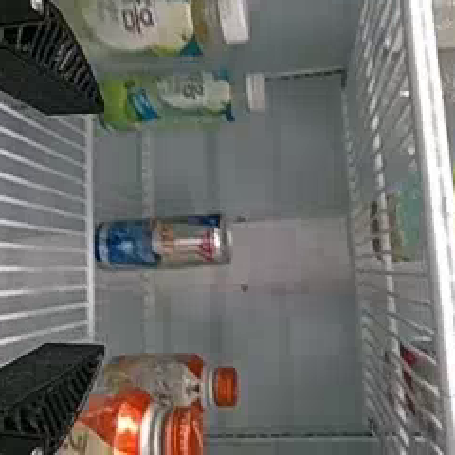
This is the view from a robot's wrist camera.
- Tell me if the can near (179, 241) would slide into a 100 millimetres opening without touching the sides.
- yes
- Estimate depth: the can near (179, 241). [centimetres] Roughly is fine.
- 40 centimetres
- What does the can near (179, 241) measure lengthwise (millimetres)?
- 135 millimetres
